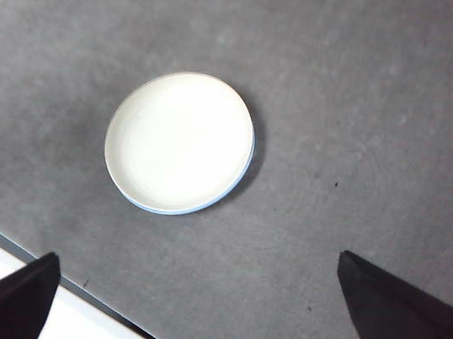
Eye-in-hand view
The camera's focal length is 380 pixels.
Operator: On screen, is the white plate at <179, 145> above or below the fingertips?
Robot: Above
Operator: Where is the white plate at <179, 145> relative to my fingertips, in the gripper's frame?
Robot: Left: 2.6 cm; down: 8.1 cm; forward: 39.7 cm
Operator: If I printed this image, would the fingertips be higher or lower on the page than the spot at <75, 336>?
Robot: Higher
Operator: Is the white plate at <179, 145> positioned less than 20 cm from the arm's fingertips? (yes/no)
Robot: No
